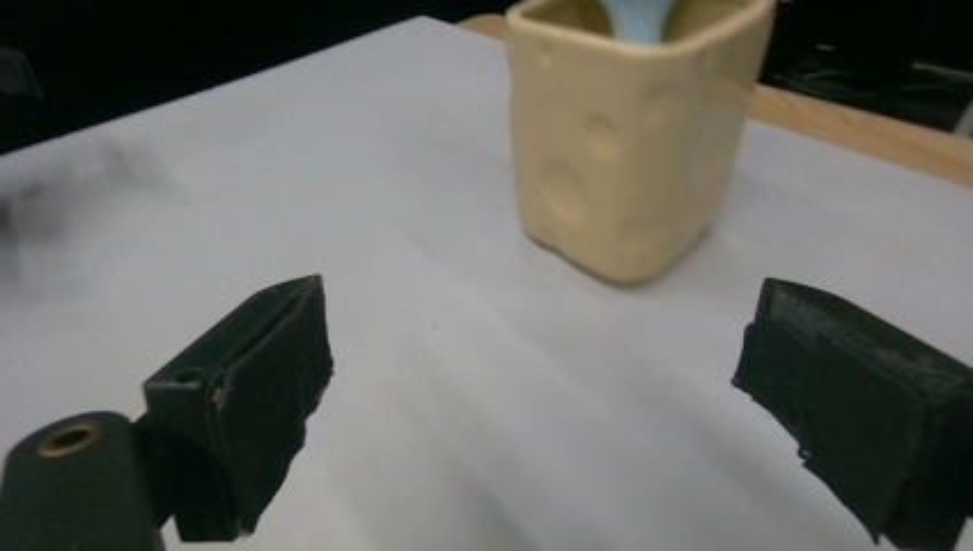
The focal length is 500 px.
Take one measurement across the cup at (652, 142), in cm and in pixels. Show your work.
Real size ≈ 9.6 cm
Endpoints: (512, 142), (737, 142)
Apparent size = 737 - 512 = 225 px
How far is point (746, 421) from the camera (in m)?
0.181
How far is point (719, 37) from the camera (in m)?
0.163
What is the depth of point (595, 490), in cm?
16.9
